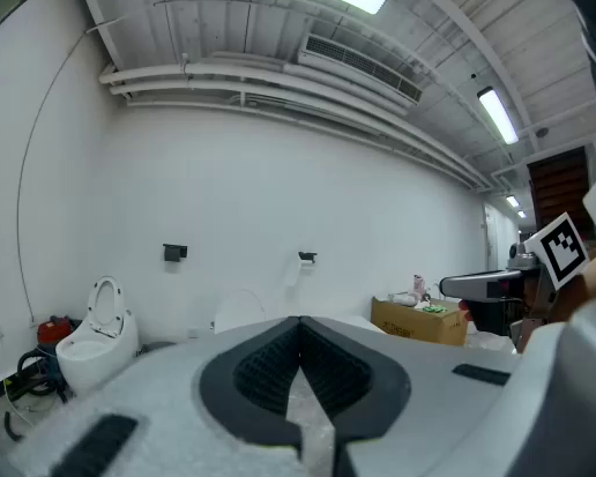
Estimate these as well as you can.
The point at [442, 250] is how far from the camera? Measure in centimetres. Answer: 234.7 cm
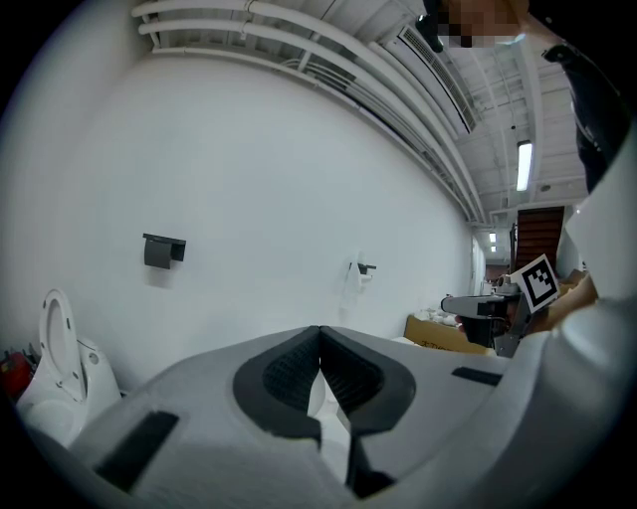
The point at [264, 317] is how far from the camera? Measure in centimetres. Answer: 75.8 cm
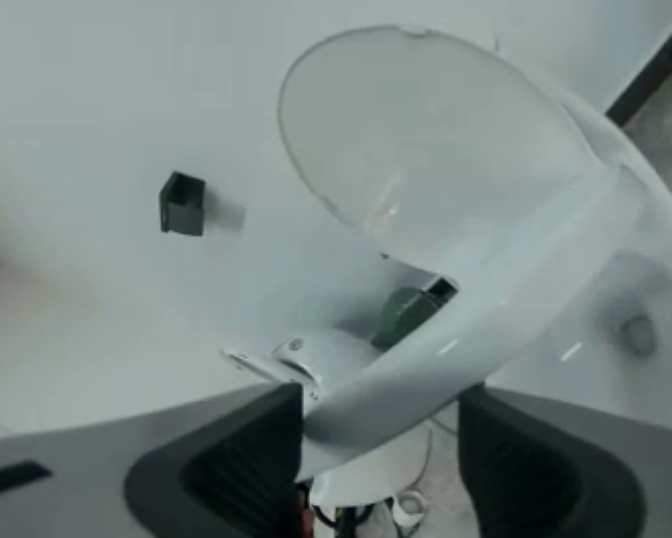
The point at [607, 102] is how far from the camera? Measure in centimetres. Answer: 56.1 cm
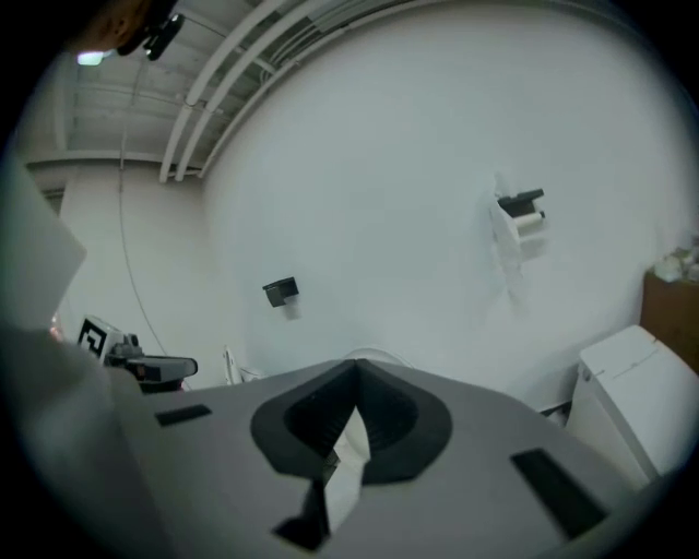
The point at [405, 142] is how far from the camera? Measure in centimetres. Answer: 53.7 cm
